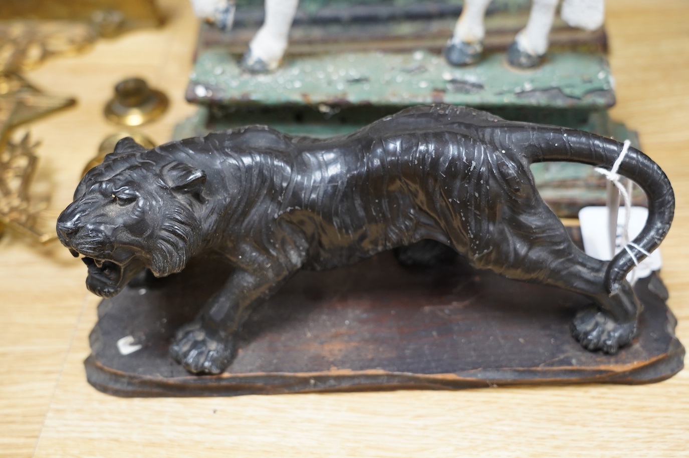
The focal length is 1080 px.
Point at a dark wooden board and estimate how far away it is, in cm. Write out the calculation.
Location: (378, 335)
Endpoints: (93, 335), (672, 331)
Span in the image = sqrt((672 - 93)^2 + (335 - 331)^2) = 579 px
Real span: about 34.2 cm
Depth = focal length * real span / span in the image = 1080 * 34.2 / 579 = 63.8 cm
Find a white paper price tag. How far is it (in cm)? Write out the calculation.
Location: (602, 239)
Endpoints: (579, 213), (660, 266)
Span in the image = sqrt((660 - 579)^2 + (266 - 213)^2) = 97 px
Real span: about 6.0 cm
Depth = focal length * real span / span in the image = 1080 * 6.0 / 97 = 66.8 cm
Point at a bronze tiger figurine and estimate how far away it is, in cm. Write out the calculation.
Location: (351, 212)
Endpoints: (57, 224), (673, 208)
Span in the image = sqrt((673 - 57)^2 + (224 - 208)^2) = 616 px
Real span: about 33.4 cm
Depth = focal length * real span / span in the image = 1080 * 33.4 / 616 = 58.6 cm
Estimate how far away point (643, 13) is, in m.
0.862
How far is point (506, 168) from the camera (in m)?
0.566
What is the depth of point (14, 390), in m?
0.659
